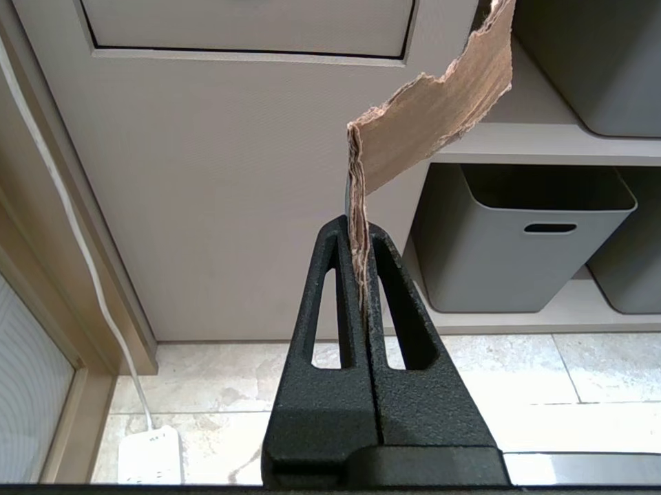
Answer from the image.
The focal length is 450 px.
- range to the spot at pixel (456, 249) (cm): 74.4
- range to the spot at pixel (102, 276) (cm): 59.9
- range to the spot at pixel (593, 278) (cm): 97.1
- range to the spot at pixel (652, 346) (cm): 91.9
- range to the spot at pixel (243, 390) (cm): 79.2
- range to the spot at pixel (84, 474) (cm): 66.2
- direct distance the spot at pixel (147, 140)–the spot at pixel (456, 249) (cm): 49.6
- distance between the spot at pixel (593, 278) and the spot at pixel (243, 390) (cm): 75.7
